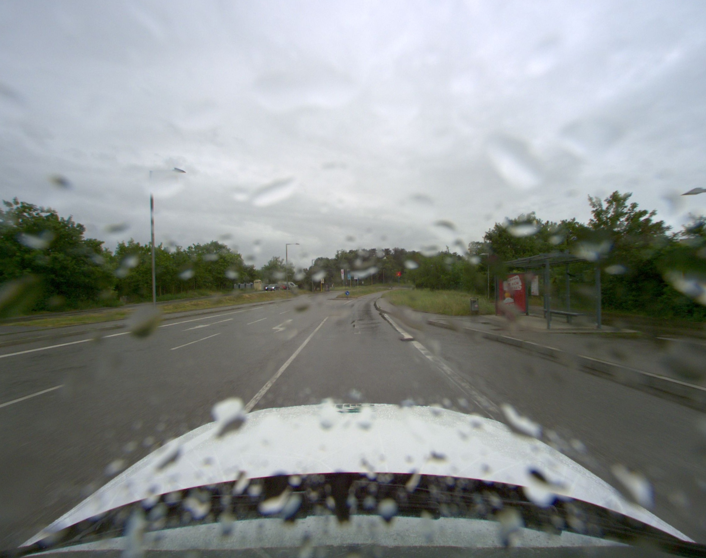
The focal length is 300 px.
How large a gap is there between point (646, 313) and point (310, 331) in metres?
14.6

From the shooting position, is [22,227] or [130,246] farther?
[130,246]

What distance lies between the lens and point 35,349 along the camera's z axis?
7555mm

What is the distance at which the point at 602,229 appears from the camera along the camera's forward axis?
17034 mm

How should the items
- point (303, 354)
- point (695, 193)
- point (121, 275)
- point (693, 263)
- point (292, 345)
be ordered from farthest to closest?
point (121, 275)
point (693, 263)
point (695, 193)
point (292, 345)
point (303, 354)

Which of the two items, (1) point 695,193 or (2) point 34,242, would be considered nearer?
(1) point 695,193

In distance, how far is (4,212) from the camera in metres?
17.2

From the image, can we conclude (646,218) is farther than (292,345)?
Yes

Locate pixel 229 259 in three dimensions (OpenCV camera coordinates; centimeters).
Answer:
(-2008, -306, 4836)

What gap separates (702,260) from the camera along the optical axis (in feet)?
38.2

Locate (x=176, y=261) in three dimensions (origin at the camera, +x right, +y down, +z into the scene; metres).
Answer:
(-19.91, -1.89, 33.31)

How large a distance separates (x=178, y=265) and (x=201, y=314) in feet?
59.6

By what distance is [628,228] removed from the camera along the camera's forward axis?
51.7ft

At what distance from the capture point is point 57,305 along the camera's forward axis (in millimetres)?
19413

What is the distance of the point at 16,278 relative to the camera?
17.0 meters

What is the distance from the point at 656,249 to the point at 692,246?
1152 mm

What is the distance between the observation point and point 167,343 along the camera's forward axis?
8.62 meters

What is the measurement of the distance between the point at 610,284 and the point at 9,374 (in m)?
21.5

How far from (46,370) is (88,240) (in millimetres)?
18489

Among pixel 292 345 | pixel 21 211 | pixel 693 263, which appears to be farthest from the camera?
pixel 21 211

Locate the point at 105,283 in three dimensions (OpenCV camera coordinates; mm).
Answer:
(-19682, 371, 23316)

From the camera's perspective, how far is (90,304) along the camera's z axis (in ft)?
70.5

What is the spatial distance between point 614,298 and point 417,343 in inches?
509
